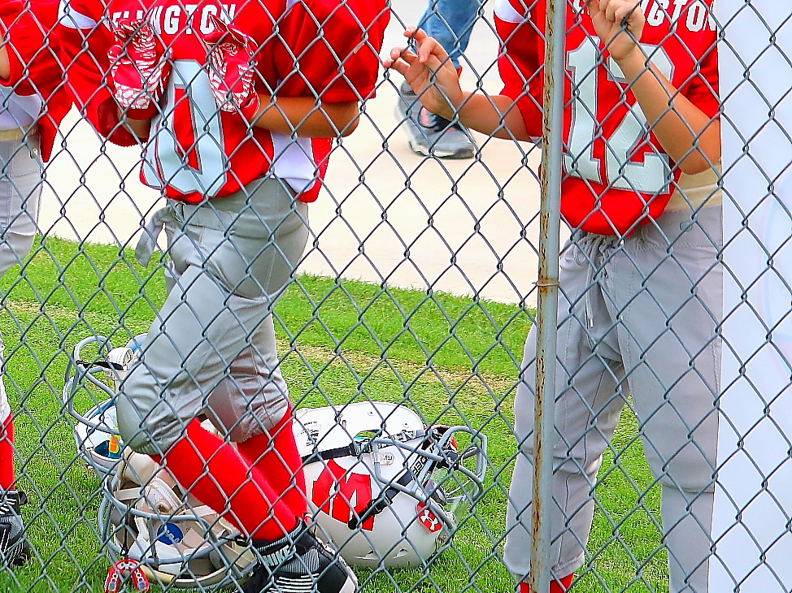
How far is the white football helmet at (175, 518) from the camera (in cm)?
578.1
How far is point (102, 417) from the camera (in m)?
6.312
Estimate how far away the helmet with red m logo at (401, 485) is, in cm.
598.4
